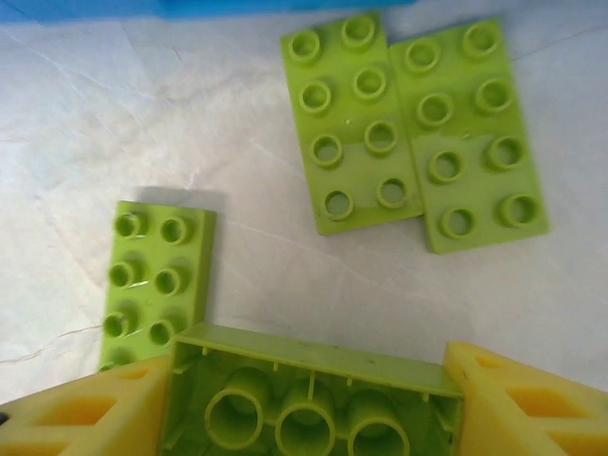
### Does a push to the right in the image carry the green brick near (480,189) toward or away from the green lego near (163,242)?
Away from

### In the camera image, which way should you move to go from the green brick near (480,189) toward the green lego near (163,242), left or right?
Left

